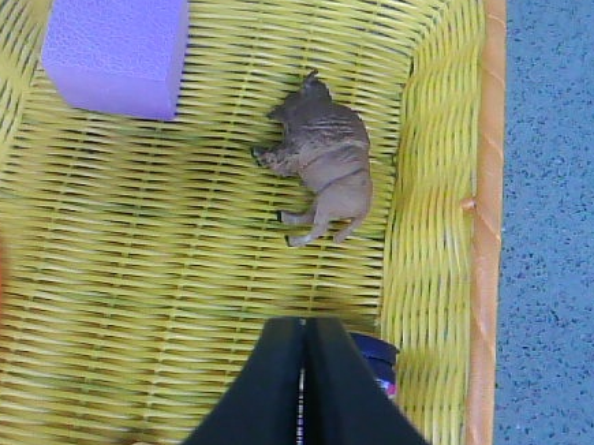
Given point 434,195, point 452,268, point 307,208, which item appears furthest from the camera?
point 307,208

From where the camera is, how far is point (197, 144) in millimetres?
376

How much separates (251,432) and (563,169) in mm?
351

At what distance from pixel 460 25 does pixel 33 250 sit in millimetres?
256

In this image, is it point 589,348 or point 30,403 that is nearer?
point 30,403

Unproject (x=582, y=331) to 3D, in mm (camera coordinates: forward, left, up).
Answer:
(359, -151, -57)

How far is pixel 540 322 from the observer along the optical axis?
359 mm

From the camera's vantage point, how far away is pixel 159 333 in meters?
0.342

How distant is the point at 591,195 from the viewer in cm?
38.2

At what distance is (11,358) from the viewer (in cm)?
33.3

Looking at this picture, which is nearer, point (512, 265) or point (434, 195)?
point (434, 195)

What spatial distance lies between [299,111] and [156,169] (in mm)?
85

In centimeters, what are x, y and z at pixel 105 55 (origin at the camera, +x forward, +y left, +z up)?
(32.2, 9.1, 8.0)

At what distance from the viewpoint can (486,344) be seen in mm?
287

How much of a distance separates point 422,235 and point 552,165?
4.19 inches

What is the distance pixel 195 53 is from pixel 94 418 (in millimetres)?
205

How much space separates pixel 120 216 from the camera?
360 millimetres

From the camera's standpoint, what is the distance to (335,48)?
15.52 inches

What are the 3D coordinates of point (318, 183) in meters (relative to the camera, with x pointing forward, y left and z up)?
(0.349, -0.011, 0.020)

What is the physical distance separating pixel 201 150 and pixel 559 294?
0.210 metres

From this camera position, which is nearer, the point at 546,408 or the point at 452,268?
the point at 452,268

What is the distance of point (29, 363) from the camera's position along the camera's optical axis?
1.097 ft

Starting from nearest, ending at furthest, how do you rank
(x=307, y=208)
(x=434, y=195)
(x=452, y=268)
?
(x=452, y=268)
(x=434, y=195)
(x=307, y=208)
